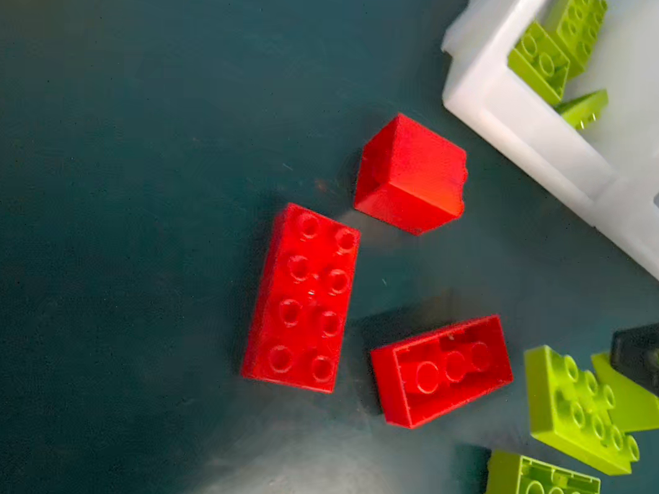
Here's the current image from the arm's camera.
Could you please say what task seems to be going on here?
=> It looks like toy bricks are being sorted by colour, with green ones going into the white container.
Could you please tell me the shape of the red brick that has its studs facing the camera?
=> It is a rectangular block with two rows of four round studs on top.
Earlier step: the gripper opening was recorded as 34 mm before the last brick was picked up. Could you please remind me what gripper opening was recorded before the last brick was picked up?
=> The recorded gripper opening was 34 mm.
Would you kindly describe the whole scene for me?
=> Several red and green toy bricks lie on a dark surface, some upright and others tipped over. A white container at the upper right holds a few green bricks, and a dark object, possibly part of the gripper, shows at the right edge.
From the camera, how far is the spot at pixel <539, 87>?
=> That's 23.5 centimeters.
